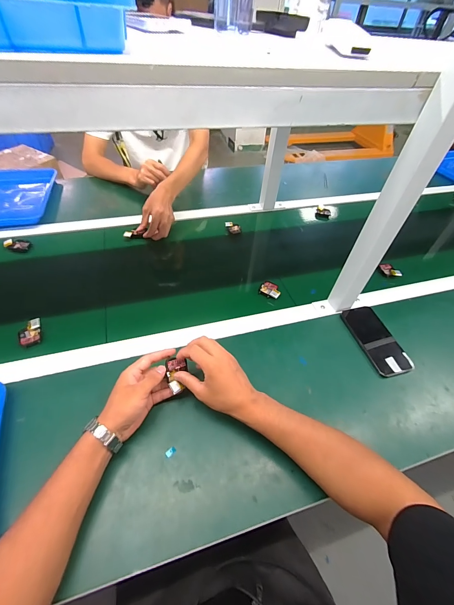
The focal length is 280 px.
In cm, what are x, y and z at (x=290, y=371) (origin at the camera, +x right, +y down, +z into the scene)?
(11.7, 12.8, 51.3)

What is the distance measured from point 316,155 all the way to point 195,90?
102.20 inches

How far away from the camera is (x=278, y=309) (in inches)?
24.79

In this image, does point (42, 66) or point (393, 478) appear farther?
point (393, 478)

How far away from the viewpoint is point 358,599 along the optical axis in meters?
0.798

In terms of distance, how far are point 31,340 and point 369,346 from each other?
647 millimetres

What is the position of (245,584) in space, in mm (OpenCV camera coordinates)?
(29, 445, 438)

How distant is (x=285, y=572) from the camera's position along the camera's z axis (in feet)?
1.496

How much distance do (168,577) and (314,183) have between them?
1181 mm

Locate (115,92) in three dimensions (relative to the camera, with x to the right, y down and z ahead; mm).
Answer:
(-106, -200, 264)

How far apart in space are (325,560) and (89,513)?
883 mm

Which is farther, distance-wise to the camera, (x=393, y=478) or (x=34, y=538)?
(x=393, y=478)

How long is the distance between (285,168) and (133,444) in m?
1.086

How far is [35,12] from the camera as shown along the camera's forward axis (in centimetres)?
23.4

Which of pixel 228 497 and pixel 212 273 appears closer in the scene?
pixel 228 497

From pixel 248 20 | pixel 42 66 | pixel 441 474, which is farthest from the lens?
pixel 441 474

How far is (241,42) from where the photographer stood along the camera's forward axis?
453 millimetres

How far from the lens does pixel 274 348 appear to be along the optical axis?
0.545m

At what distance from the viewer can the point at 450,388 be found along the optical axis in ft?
1.674

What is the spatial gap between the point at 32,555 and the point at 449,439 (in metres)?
0.593

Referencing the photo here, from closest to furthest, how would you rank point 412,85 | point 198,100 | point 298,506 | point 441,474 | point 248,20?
point 198,100 < point 412,85 < point 298,506 < point 248,20 < point 441,474

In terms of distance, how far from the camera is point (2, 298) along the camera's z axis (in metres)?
1.272

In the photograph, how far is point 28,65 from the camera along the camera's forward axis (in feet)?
0.763
